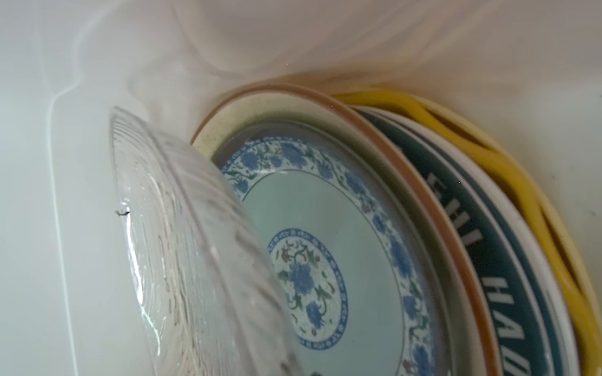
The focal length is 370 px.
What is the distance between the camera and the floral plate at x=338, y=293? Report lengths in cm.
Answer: 15.6 cm
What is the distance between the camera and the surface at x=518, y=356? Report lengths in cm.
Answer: 11.0 cm
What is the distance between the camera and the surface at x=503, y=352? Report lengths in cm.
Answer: 11.2 cm
